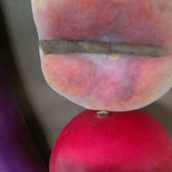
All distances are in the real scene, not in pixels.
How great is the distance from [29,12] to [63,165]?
98mm

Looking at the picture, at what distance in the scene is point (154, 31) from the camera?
0.11m

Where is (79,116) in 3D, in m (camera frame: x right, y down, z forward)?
(-0.003, 0.018, 0.175)

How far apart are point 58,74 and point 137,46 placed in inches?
1.47

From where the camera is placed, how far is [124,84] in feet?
0.41

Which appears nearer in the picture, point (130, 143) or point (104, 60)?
point (104, 60)

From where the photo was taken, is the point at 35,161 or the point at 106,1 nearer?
the point at 106,1

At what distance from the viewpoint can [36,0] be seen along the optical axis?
0.400ft

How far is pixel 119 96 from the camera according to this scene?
0.419 feet

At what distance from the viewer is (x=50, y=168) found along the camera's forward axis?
0.17m

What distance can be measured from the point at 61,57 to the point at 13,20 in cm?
8.6

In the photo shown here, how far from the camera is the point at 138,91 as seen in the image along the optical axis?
0.12 meters

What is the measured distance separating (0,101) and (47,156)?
0.07 m

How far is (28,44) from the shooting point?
0.20 m

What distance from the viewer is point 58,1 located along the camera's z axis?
116mm

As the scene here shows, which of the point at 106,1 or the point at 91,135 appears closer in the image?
the point at 106,1

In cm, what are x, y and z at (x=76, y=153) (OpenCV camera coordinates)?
(-0.4, 3.6, 15.4)
